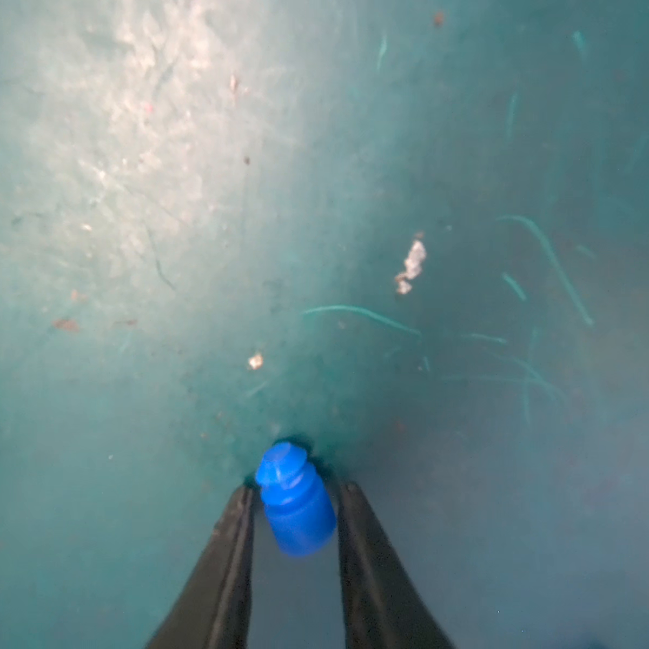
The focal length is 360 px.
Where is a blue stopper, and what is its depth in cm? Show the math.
Position in the image: (296, 503)
Opposite edges: (264, 509), (324, 486)
Size in pixels = √((324 - 264)² + (509 - 486)²) = 64 px
Actual size ≈ 1.5 cm
Depth = focal length × actual size / size in pixels = 360 × 1.5 / 64 = 8.4 cm
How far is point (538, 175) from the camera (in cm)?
8.3
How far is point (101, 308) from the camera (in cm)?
8.6
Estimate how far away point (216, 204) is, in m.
0.08
